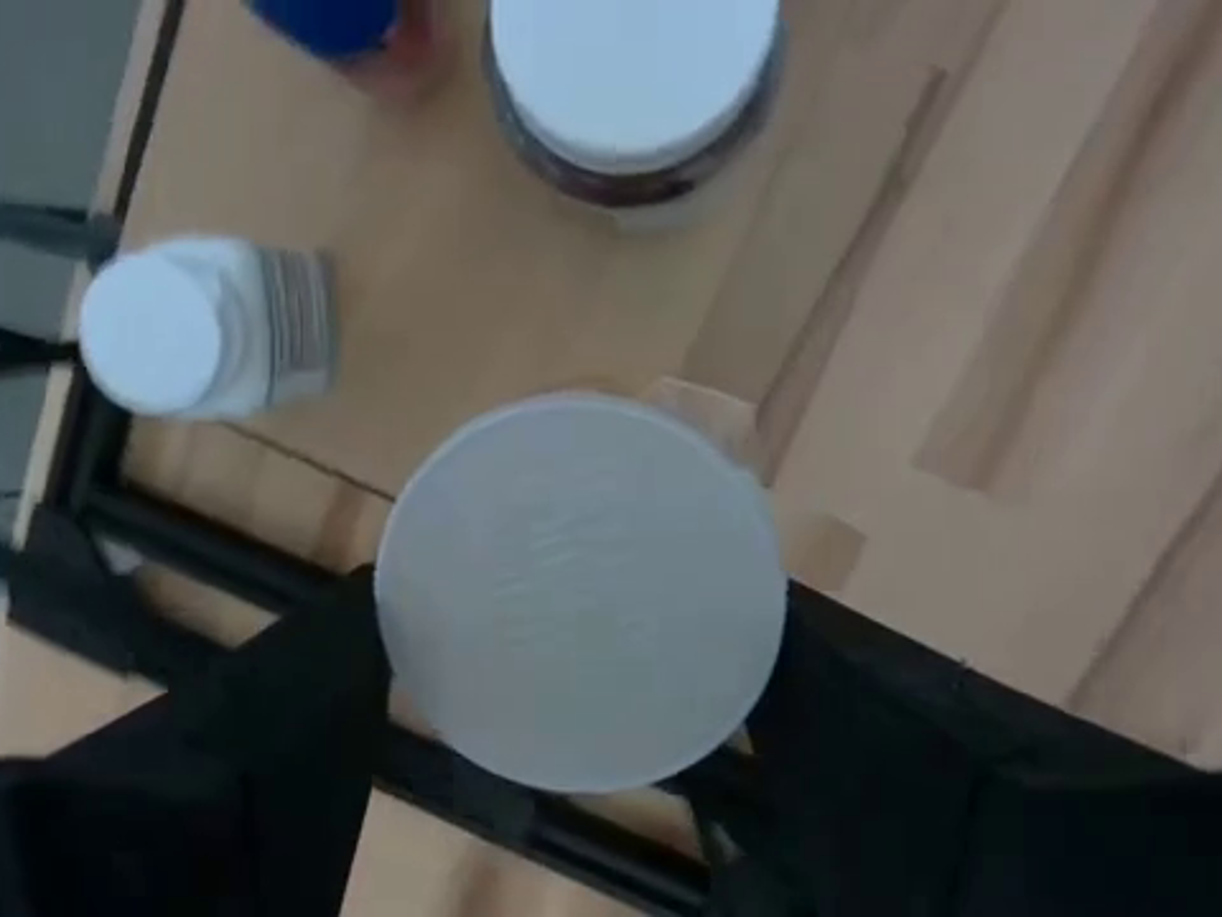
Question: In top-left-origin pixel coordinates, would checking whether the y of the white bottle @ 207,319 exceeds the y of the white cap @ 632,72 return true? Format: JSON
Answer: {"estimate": "yes"}

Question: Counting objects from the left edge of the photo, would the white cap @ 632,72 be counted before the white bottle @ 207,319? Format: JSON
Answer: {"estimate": "no"}

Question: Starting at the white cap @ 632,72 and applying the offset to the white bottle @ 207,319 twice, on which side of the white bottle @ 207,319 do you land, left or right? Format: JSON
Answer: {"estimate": "left"}

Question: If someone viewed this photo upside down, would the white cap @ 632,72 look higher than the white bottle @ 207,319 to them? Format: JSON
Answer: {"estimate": "no"}

